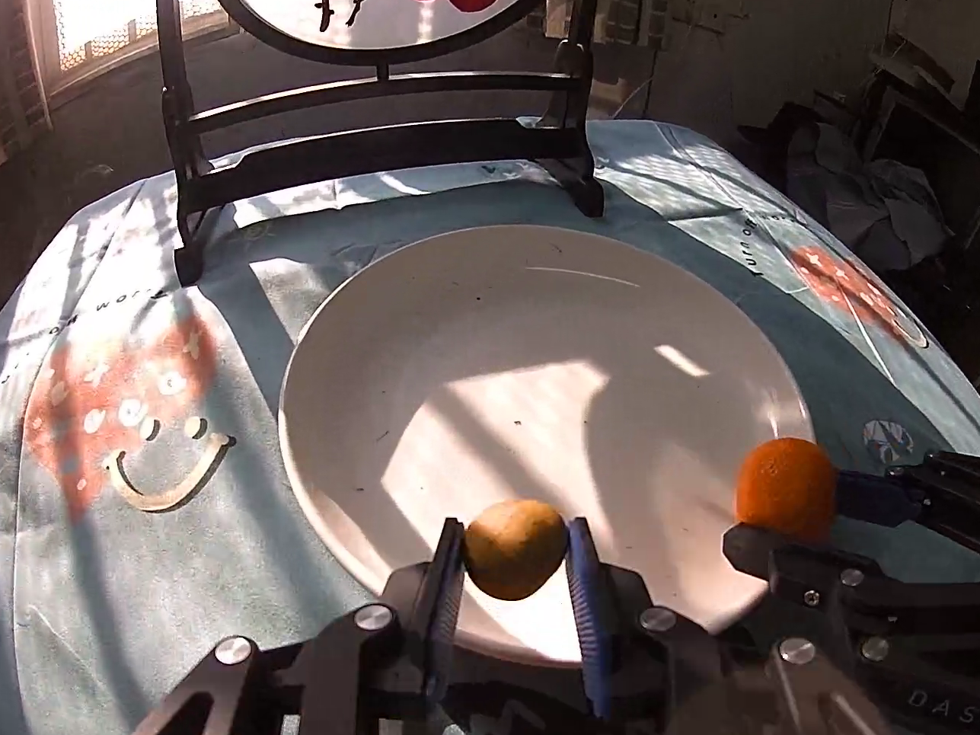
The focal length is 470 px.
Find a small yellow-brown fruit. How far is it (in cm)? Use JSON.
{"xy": [514, 545], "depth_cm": 10.6}
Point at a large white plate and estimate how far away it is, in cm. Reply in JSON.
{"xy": [483, 293], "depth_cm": 27.9}
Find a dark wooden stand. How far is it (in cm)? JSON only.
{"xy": [376, 155], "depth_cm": 34.3}
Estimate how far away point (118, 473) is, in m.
0.18
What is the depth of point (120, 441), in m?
0.19
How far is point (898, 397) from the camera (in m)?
0.26
